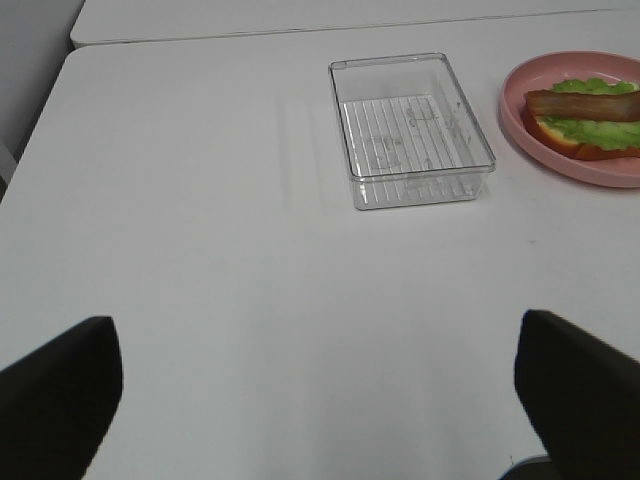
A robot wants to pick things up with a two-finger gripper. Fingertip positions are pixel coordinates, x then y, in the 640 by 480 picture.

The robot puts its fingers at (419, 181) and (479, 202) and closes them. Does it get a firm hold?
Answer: No

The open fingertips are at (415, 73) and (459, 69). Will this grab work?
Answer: No

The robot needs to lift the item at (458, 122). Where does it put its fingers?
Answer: [[435, 133], [486, 129]]

